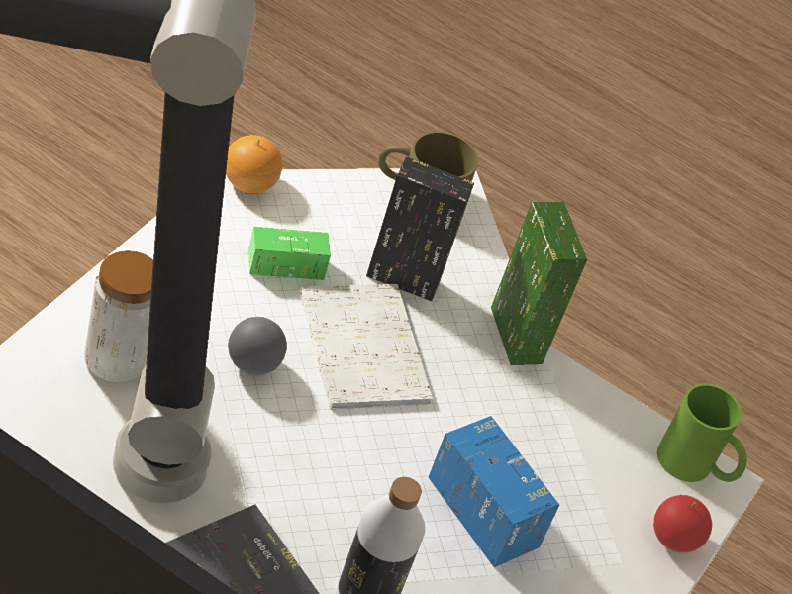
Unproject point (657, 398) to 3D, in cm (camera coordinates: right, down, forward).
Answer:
(49.4, 19.1, 348.9)

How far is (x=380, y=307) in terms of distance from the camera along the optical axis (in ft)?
7.215

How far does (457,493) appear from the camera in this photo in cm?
201.0

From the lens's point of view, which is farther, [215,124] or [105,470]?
[105,470]

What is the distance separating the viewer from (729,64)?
4.246 meters

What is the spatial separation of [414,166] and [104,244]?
1.424m

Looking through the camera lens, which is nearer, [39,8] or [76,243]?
[39,8]

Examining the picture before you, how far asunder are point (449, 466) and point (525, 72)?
2.173 m

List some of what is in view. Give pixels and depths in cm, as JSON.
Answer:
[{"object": "box", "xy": [419, 228], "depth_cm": 216.4}, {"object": "ball", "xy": [257, 346], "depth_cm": 205.2}]

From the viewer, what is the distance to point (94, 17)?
156.2 centimetres

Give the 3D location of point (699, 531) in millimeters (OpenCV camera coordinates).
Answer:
(332, 256, 2024)

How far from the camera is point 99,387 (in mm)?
2039

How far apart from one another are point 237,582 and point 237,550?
38 mm

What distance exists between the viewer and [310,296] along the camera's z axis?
2.186 meters

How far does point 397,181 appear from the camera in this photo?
2126 millimetres

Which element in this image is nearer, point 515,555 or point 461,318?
point 515,555

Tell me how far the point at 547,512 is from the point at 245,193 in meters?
0.598

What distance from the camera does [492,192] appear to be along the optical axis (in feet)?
12.386
